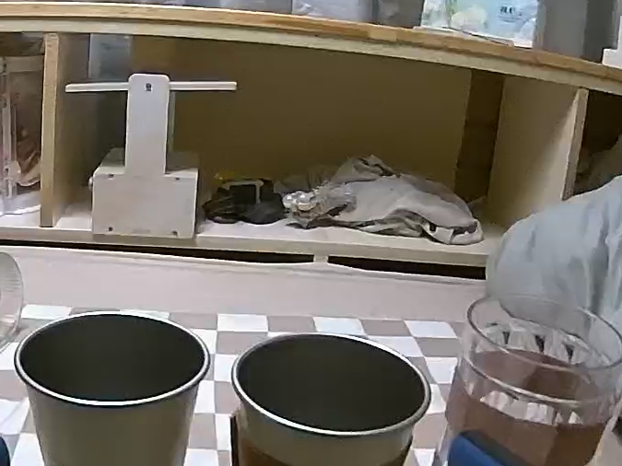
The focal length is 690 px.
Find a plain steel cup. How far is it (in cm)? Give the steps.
Position in the image: (114, 382)
Endpoints: (33, 420), (183, 455)
Size in pixels = √((183 - 33)² + (455 - 420)²) = 154 px
Actual size ≈ 6.5 cm
Distance from the camera = focal length · actual size / size in pixels = 690 · 6.5 / 154 = 29.1 cm
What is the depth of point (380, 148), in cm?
108.5
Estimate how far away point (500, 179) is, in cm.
106.5
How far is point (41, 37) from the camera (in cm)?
86.9
